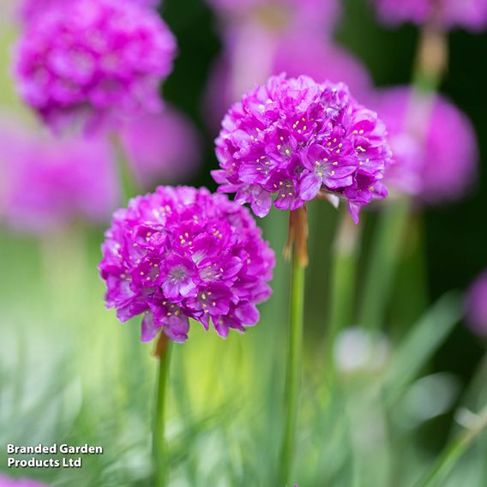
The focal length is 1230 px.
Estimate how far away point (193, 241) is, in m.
0.161
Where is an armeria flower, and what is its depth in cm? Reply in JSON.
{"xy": [301, 147], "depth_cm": 16.1}
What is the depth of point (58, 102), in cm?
20.9
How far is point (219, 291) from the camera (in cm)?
16.2
